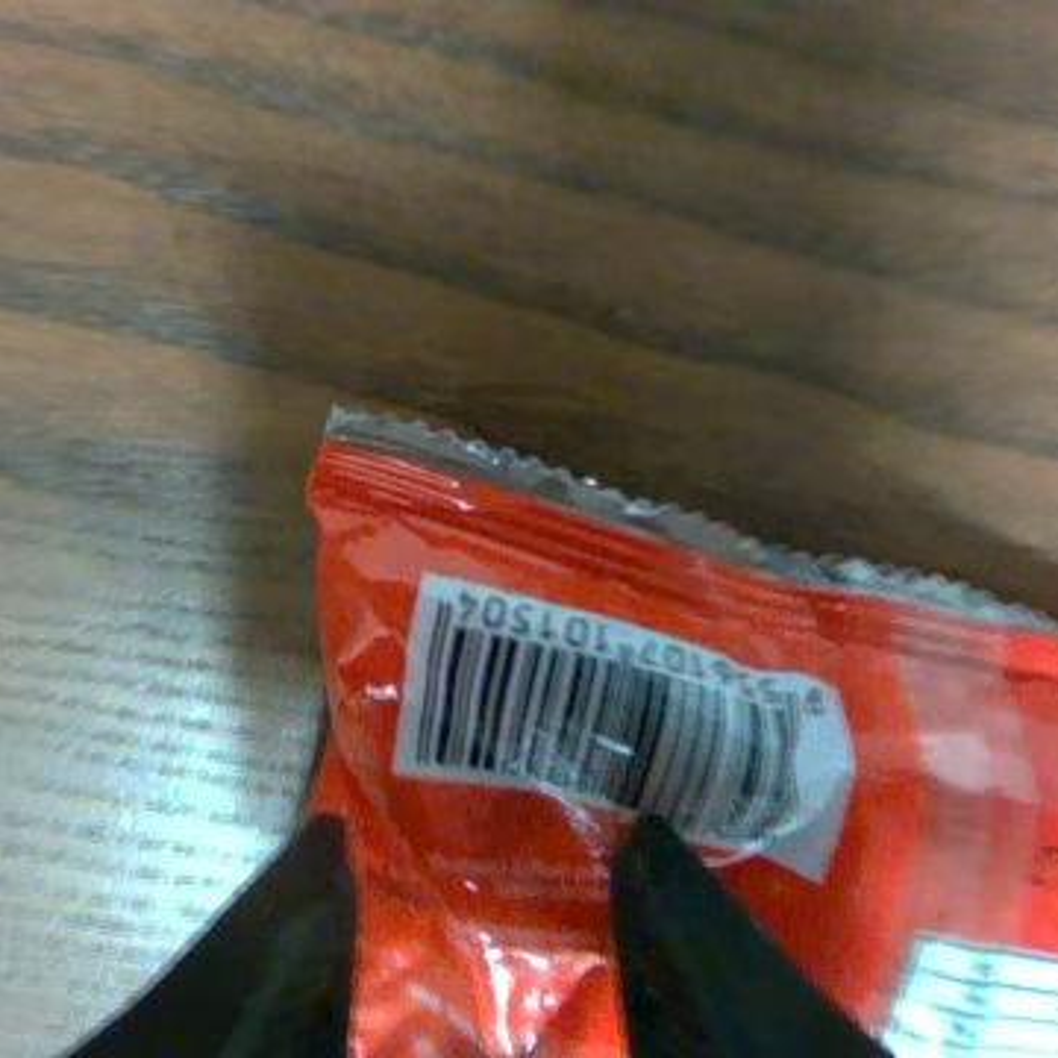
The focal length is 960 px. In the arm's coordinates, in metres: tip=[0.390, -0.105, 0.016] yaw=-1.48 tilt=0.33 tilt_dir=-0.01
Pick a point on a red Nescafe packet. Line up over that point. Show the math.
Red Nescafe packet: pixel (974, 789)
Where the gripper would land: (465, 868)
Gap right in the image ≈ 0.056 m
Gap up in the image ≈ 0.006 m
Image right, in the arm's axes = (cos(yaw), sin(yaw)) = (cos(-1.48), sin(-1.48)) = (0.091, -0.996)
Image up, in the arm's axes = (-sin(yaw), cos(yaw)) = (0.996, 0.091)
Move = gap right · image right + gap up · image up = 0.056 · (0.091, -0.996) + 0.006 · (0.996, 0.091) = (0.011, -0.055) m
Goal = tip + move = (0.390, -0.105) + (0.011, -0.055) = (0.401, -0.160) m
Distance to move = √(0.011² + (-0.055)²) = 0.056 m
Lined up to begin with (within 0.02 m)? 0.056 ≥ 0.02, so no
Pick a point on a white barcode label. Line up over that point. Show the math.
White barcode label: pixel (568, 703)
Where the gripper would land: (465, 868)
Gap right in the image ≈ 0.011 m
Gap up in the image ≈ 0.017 m
Image right, in the arm's axes = (cos(yaw), sin(yaw)) = (cos(-1.48), sin(-1.48)) = (0.091, -0.996)
Image up, in the arm's axes = (-sin(yaw), cos(yaw)) = (0.996, 0.091)
Move = gap right · image right + gap up · image up = 0.011 · (0.091, -0.996) + 0.017 · (0.996, 0.091) = (0.018, -0.009) m
Goal = tip + move = (0.390, -0.105) + (0.018, -0.009) = (0.408, -0.114) m
Distance to move = √(0.018² + (-0.009)²) = 0.02012 m
Lined up to begin with (within 0.02 m)? 0.02012 ≥ 0.02, so no
